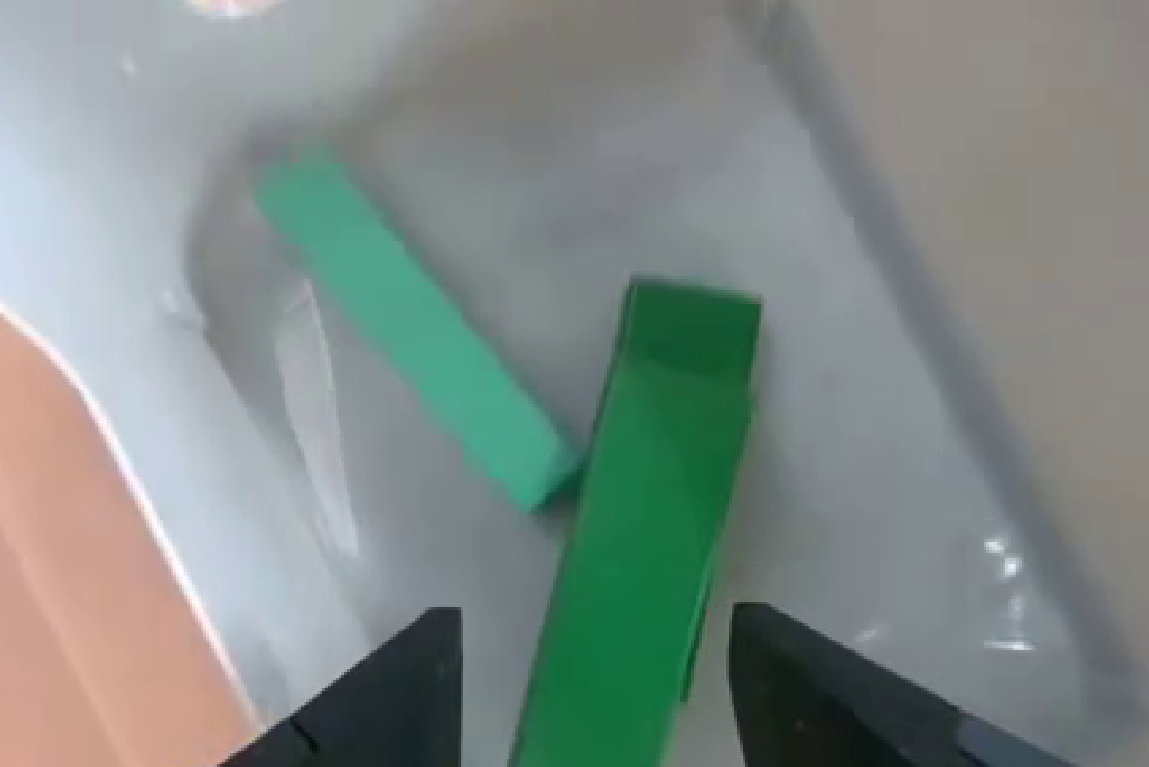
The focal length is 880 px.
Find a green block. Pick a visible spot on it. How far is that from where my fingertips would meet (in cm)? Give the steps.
Where the fingertips would meet: at (609, 638), depth ≈ 10.9 cm
Green block: at (323, 215), depth ≈ 15.3 cm
Forward = object depth − fingertip depth = 15.3 − 10.9 = 4.4 cm
Right of the fingertips ≈ -4.6 cm
Down from the fingertips ≈ -6.6 cm
Straight-line distance = √(forward² + right² + down²) = √(4.4² + (-4.6)² + (-6.6)²) = 9.2 cm
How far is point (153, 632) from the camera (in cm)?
17.8
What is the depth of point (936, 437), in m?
0.174
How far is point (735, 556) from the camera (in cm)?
17.4
